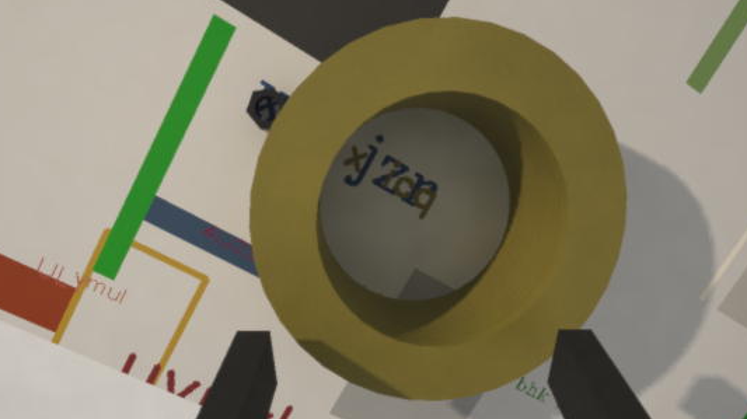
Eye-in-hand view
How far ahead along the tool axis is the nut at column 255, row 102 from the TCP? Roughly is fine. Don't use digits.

six centimetres

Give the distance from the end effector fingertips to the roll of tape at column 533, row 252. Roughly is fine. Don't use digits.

six centimetres

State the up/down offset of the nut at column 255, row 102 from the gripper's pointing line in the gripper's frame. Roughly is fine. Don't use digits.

up: six centimetres

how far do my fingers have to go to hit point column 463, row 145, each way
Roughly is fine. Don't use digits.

right: two centimetres, up: four centimetres and forward: seven centimetres

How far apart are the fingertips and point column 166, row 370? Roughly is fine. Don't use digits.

eleven centimetres

